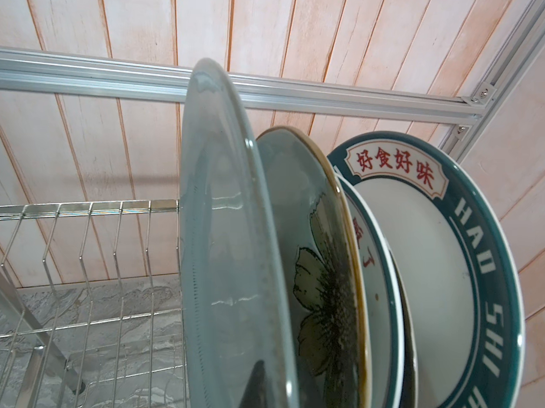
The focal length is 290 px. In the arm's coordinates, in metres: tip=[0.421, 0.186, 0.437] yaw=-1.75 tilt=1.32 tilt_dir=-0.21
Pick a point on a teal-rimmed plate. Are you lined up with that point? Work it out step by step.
Teal-rimmed plate: at (428, 204)
Spot straight below the gripper: (275, 376)
Offset right in the image ≈ 0.091 m
Offset up in the image ≈ 0.093 m
Image right, in the arm's axes = (cos(yaw), sin(yaw)) = (cos(-1.75), sin(-1.75)) = (-0.178, -0.984)
Image up, in the arm's axes = (-sin(yaw), cos(yaw)) = (0.984, -0.178)
Move = offset right × image right + offset up × image up = 0.091 × (-0.178, -0.984) + 0.093 × (0.984, -0.178) = (0.075, -0.106) m
New position = tip + move = (0.421, 0.186) + (0.075, -0.106) = (0.496, 0.080) m
Distance to move = √(0.075² + (-0.106)²) = 0.130 m
Lined up (within 0.02 m)? 0.130 ≥ 0.02, so no
